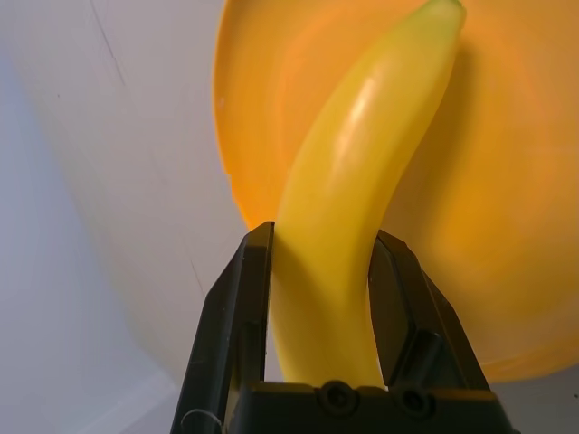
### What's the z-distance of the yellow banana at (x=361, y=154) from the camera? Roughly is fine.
4 inches

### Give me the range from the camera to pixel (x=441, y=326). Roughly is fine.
3 inches

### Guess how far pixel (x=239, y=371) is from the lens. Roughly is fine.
3 inches

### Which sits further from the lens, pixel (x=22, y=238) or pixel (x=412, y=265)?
pixel (x=22, y=238)

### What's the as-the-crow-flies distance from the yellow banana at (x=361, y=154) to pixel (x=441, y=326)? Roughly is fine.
2 inches

